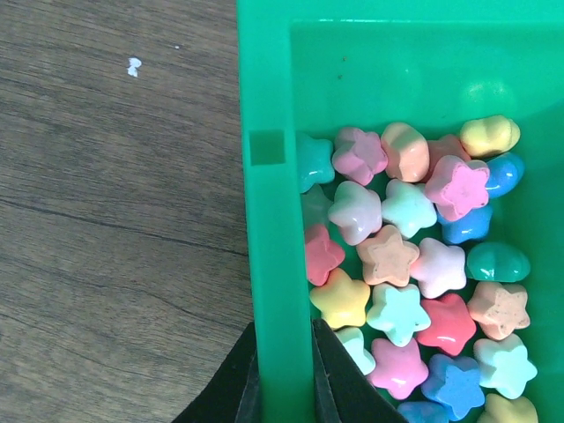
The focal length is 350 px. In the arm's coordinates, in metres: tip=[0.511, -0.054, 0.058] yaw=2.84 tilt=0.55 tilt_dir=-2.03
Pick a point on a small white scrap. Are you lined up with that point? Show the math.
Small white scrap: pixel (136, 63)
Where the gripper would land: (287, 340)
Gap right in the image ~ -0.059 m
Gap up in the image ~ 0.103 m
Image right, in the arm's axes = (cos(yaw), sin(yaw)) = (cos(2.84), sin(2.84)) = (-0.955, 0.297)
Image up, in the arm's axes = (-sin(yaw), cos(yaw)) = (-0.297, -0.955)
Move = gap right * image right + gap up * image up = -0.059 * (-0.955, 0.297) + 0.103 * (-0.297, -0.955) = (0.026, -0.116) m
New position = tip + move = (0.511, -0.054) + (0.026, -0.116) = (0.537, -0.170) m
Distance to move = sqrt(0.026**2 + (-0.116)**2) = 0.119 m
Lined up (within 0.02 m)? 0.119 >= 0.02, so no
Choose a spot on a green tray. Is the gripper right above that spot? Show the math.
Green tray: pixel (328, 65)
Where the gripper would land: (287, 340)
Gap right in the image ~ 0.011 m
Gap up in the image ~ 0.075 m
Image right, in the arm's axes = (cos(yaw), sin(yaw)) = (cos(2.84), sin(2.84)) = (-0.955, 0.297)
Image up, in the arm's axes = (-sin(yaw), cos(yaw)) = (-0.297, -0.955)
Move = gap right * image right + gap up * image up = 0.011 * (-0.955, 0.297) + 0.075 * (-0.297, -0.955) = (-0.033, -0.068) m
New position = tip + move = (0.511, -0.054) + (-0.033, -0.068) = (0.478, -0.122) m
Distance to move = sqrt((-0.033)**2 + (-0.068)**2) = 0.076 m
Lined up (within 0.02 m)? 0.076 >= 0.02, so no
